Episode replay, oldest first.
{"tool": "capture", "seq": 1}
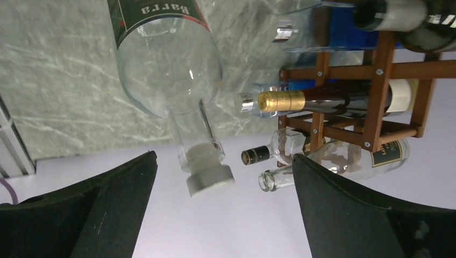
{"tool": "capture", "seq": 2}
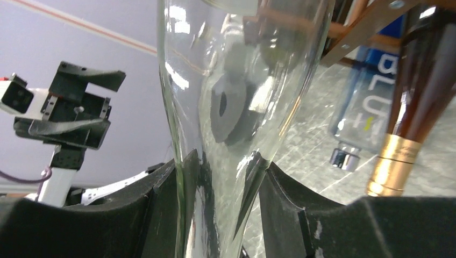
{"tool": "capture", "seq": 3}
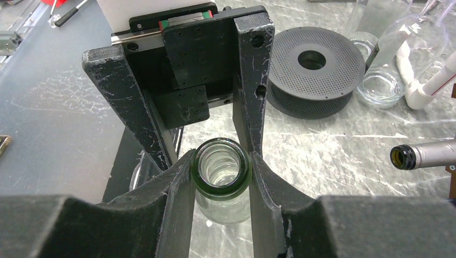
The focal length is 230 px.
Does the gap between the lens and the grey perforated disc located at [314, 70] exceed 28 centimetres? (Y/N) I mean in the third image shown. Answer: Y
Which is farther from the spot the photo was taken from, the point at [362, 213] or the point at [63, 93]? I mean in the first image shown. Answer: The point at [63, 93].
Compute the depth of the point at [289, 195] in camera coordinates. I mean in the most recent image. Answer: Approximately 7.8 centimetres.
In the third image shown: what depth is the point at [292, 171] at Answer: I'd estimate 41.7 centimetres.
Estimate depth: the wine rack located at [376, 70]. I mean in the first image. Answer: Maybe 31.1 centimetres.
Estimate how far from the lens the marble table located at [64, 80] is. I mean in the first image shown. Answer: It's about 32.9 centimetres away.
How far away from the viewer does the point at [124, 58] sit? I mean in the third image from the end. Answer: That's 18.3 centimetres.
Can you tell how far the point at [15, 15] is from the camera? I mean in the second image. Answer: Roughly 61.4 centimetres.
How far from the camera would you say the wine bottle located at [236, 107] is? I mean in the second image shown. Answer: Roughly 9.0 centimetres.
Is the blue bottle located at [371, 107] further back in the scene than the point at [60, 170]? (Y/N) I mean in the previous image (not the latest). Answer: N
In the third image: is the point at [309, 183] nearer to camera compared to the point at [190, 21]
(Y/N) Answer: N
